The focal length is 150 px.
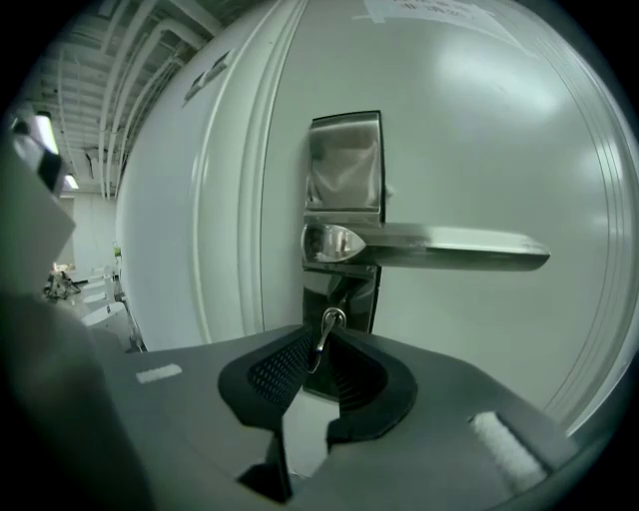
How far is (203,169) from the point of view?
0.153 metres

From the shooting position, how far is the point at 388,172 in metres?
0.106

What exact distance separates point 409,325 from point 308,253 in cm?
11.1

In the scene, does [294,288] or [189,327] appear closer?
[294,288]

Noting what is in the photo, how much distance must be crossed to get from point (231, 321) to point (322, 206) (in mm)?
186

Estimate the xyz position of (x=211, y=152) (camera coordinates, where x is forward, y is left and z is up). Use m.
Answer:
(0.150, 0.145, 0.135)

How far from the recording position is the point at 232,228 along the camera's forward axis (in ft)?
0.519

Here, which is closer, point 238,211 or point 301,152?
point 301,152

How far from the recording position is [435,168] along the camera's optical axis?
0.093 meters

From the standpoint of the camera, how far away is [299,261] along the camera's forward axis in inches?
5.56

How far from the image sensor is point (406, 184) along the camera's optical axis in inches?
4.05

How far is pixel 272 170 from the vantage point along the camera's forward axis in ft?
0.472

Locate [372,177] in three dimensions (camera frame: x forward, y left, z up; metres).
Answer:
(0.103, -0.039, 0.059)

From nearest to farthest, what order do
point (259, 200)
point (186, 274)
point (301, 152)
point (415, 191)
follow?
point (415, 191) → point (301, 152) → point (259, 200) → point (186, 274)

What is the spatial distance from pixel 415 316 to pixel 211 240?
23.4 centimetres

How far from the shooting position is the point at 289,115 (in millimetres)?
132

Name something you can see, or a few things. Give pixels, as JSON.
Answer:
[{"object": "small key", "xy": [327, 327]}, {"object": "handle", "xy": [439, 249]}]

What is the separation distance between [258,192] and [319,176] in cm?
7.4
